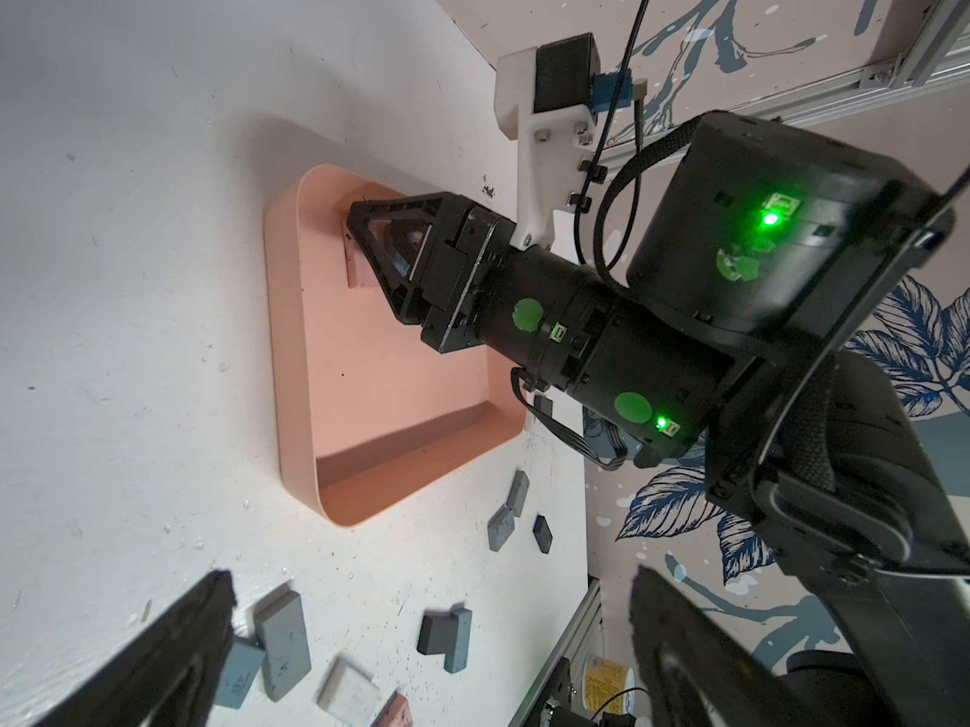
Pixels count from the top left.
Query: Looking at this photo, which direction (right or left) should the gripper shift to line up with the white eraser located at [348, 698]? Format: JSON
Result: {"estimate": "left"}
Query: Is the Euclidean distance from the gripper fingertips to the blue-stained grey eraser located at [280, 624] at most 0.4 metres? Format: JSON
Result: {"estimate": true}
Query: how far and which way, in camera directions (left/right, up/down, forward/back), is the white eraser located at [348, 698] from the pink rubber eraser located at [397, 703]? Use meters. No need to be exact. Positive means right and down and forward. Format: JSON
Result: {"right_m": -0.03, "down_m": -0.04, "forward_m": -0.04}
